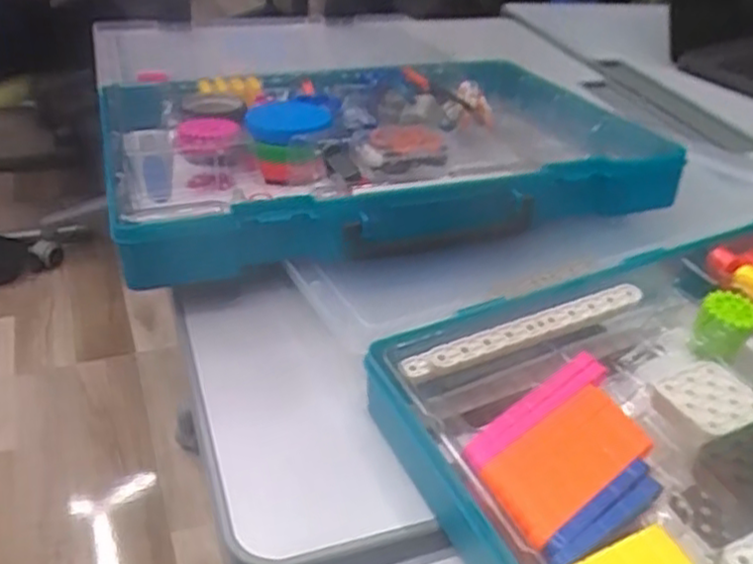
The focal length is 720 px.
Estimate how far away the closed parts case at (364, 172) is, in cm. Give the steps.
Endpoints: (106, 200), (686, 150)
Real size ≈ 41.5 cm
Size in pixels = sqrt((686 - 106)^2 + (200 - 150)^2) = 582 px
Distance from the camera = focal length * real size / size in pixels = 720 * 41.5 / 582 = 51.3 cm
